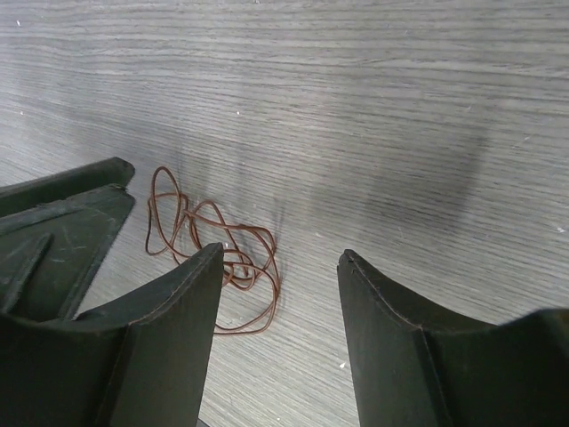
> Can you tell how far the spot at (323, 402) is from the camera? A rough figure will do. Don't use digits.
two hundred four millimetres
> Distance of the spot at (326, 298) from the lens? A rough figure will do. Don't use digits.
one hundred eighty-one millimetres
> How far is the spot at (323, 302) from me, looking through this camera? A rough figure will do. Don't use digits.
one hundred eighty-three millimetres
